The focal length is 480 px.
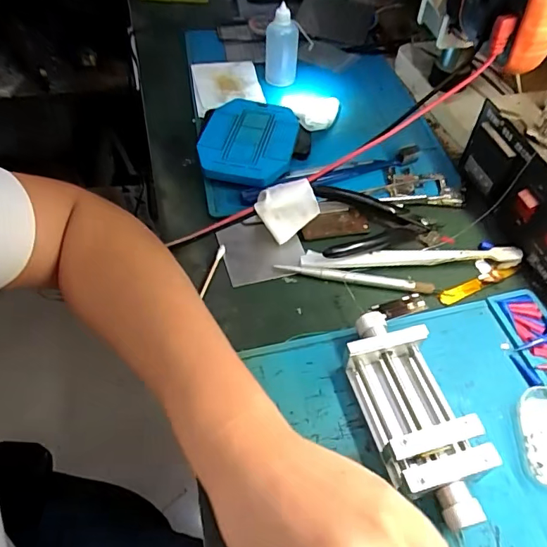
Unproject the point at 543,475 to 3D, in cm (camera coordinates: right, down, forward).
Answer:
(16.6, 12.5, 28.8)

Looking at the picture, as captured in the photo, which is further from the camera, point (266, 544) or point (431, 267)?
point (431, 267)

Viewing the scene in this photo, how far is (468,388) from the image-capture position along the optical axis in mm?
325

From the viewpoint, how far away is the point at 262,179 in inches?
16.78

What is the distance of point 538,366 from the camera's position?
0.331 m

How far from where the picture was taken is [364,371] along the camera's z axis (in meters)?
0.320

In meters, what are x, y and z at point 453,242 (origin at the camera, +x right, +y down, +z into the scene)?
(0.156, -0.027, 0.407)

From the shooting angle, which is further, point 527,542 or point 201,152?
point 201,152

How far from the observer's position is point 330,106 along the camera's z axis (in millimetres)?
525

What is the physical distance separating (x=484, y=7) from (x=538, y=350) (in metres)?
0.247

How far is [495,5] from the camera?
32.4cm

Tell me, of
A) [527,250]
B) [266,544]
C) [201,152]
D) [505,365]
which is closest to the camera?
[266,544]

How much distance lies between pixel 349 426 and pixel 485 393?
9.9 centimetres

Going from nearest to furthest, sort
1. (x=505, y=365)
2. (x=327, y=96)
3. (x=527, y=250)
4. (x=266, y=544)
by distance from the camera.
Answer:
1. (x=266, y=544)
2. (x=505, y=365)
3. (x=527, y=250)
4. (x=327, y=96)

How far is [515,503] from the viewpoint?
0.918 feet

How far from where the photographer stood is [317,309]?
0.365 m

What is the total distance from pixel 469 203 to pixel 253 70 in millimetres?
300

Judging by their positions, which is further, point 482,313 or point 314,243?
point 314,243

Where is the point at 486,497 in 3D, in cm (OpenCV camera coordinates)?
(12.7, 13.4, 28.0)

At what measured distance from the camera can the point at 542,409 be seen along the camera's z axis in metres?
0.311

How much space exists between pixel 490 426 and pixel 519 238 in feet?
0.537

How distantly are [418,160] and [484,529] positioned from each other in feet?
1.094

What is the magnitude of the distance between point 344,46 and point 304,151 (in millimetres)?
247
